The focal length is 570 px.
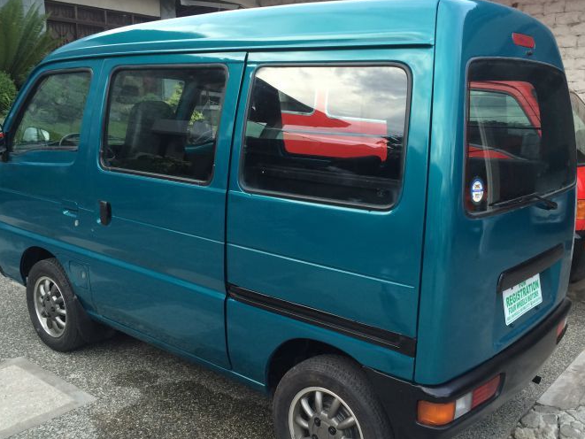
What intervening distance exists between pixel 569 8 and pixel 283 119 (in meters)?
4.99

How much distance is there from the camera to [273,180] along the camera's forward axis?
2.52 m

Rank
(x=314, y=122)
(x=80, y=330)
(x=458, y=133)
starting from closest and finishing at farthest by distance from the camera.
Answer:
(x=458, y=133)
(x=314, y=122)
(x=80, y=330)

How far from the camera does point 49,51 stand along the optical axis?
1083 centimetres

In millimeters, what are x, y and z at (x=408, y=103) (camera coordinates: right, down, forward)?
(428, -426, 2111)

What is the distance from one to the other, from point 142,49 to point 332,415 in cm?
213

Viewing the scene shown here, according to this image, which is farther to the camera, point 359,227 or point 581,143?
point 581,143

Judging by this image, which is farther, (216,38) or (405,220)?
(216,38)

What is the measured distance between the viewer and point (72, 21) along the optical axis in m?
11.7

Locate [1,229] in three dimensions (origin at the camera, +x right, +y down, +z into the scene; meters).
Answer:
(-2.12, 0.07, 4.25)

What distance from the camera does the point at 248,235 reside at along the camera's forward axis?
102 inches

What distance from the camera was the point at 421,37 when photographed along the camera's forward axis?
2085 millimetres

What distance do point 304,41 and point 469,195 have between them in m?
0.95

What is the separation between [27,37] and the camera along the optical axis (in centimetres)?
1034

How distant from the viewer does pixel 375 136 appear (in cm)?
222

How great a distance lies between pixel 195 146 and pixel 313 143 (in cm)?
73

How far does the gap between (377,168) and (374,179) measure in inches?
1.7

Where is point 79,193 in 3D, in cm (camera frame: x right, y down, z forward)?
(-127, -16, 346)

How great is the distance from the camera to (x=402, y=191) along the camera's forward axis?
210cm

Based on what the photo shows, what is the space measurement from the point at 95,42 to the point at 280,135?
5.41 feet

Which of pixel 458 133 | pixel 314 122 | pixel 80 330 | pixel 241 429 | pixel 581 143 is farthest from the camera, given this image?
pixel 581 143

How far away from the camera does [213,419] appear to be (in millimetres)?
3124

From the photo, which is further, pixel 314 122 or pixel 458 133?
pixel 314 122
